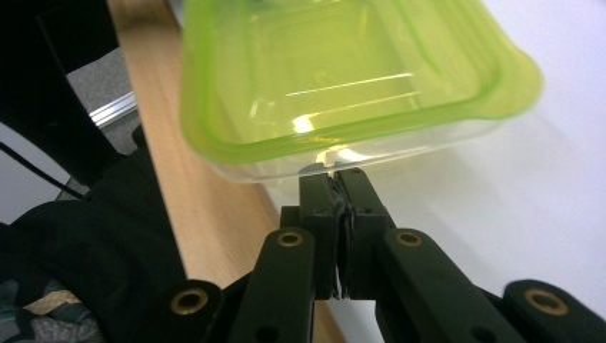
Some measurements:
**Question:** please estimate depth for the surface at [33, 293]
Measure in m.
**Answer:** 0.204

**Question:** Need depth of the dark sleeve at [92, 236] from the camera. Measure in m.
**Answer:** 0.247

**Question:** From the camera's viewpoint, is the surface at [569, 63] closer in than the surface at [105, 163]? Return a boolean.
**Answer:** True

**Question:** the depth at the surface at [116, 133], in m?
**Answer:** 1.078

**Question:** Depth estimate for the surface at [466, 229], please. Measure in m.
**Answer:** 0.127

**Question:** Guess how far the surface at [558, 23] is from the lens. Measure in m.
**Answer:** 0.162

**Question:** How much distance separates the camera from the surface at [280, 250], in m?
**Answer:** 0.066

